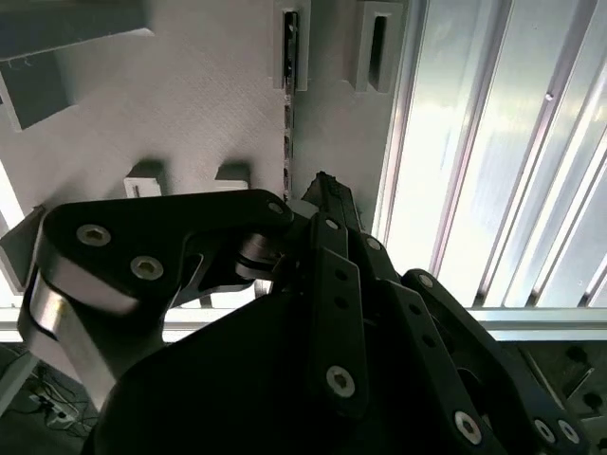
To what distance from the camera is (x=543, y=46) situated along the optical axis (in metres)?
0.182

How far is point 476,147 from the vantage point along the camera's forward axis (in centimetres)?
20.9

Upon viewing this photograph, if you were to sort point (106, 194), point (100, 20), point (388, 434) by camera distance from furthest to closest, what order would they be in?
point (106, 194)
point (100, 20)
point (388, 434)

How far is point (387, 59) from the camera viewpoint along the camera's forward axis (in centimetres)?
15.6

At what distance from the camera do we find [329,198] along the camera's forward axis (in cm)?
15.0

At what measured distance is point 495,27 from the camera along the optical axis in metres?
0.178

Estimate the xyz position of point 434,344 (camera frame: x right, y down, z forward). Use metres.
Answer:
(0.030, 0.028, 0.086)

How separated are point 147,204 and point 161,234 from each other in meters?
0.012

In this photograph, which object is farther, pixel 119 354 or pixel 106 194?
pixel 106 194

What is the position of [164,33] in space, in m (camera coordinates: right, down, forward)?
(-0.063, -0.087, 0.170)

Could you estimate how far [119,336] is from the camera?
73mm

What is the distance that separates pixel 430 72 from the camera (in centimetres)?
18.7

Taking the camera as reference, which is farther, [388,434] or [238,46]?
[238,46]

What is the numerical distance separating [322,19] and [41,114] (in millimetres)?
132

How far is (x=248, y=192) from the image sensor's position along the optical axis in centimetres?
11.8

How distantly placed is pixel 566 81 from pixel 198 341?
8.62 inches

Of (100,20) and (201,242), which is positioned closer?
(201,242)

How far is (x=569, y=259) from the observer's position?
0.828 ft

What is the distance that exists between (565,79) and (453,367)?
0.183m

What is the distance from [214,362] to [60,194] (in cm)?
19.5

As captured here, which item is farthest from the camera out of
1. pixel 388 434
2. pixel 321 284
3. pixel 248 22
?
pixel 248 22

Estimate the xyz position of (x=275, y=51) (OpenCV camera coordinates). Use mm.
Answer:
(-11, -71, 154)

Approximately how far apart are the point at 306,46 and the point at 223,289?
0.104 m
